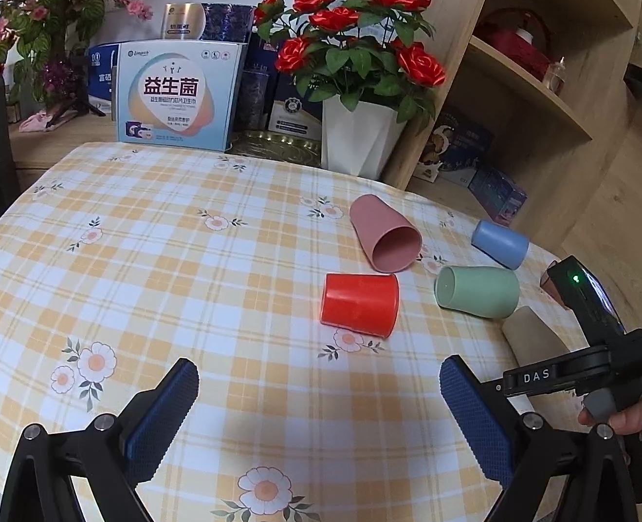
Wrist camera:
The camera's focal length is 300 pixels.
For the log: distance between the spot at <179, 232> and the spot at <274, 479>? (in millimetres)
289 millimetres.
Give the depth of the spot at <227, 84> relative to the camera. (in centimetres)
49.2 centimetres.
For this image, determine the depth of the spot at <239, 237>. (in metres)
0.361 metres.
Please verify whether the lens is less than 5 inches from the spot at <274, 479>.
Nope.
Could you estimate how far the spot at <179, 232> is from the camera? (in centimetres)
33.7 centimetres.
